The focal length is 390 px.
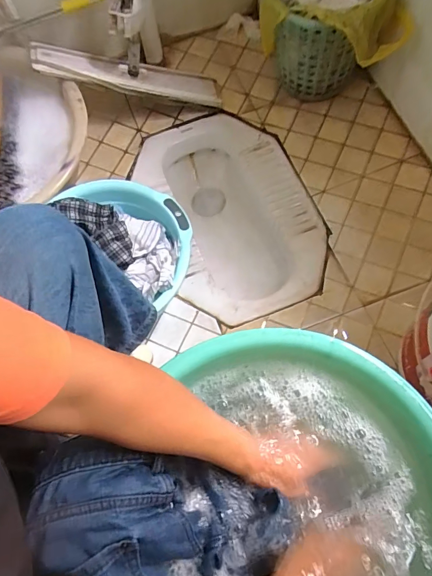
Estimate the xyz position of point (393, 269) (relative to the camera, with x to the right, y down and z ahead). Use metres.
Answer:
(0.386, -0.033, 0.865)

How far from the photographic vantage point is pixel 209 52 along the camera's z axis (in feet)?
3.97

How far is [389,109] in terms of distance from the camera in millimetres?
1053

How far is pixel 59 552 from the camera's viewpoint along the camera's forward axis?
307mm

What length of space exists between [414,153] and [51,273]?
0.94m

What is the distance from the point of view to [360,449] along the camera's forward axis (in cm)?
39.8

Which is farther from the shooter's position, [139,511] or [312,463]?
[312,463]

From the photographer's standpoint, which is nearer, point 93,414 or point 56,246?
point 93,414

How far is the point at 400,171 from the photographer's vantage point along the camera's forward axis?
990 mm

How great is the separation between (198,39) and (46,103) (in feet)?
1.57

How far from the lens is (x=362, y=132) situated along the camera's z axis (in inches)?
41.99

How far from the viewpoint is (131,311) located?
621 millimetres

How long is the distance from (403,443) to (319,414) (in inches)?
3.51

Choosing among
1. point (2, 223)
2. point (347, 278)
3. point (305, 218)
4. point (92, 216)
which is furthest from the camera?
point (305, 218)

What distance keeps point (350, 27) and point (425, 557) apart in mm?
938

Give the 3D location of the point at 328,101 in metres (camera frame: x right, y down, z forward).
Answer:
(0.293, -0.475, 1.099)

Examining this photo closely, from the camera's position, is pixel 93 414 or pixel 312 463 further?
pixel 312 463

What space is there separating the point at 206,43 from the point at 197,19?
0.302 ft

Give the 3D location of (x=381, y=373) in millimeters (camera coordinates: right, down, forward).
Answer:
(170, 90, 394)

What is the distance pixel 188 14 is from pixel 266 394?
1185 mm

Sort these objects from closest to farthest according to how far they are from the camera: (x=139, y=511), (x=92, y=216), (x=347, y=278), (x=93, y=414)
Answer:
(x=93, y=414)
(x=139, y=511)
(x=92, y=216)
(x=347, y=278)

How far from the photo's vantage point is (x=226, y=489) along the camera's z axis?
39.5 centimetres

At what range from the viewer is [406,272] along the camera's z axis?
0.85 metres
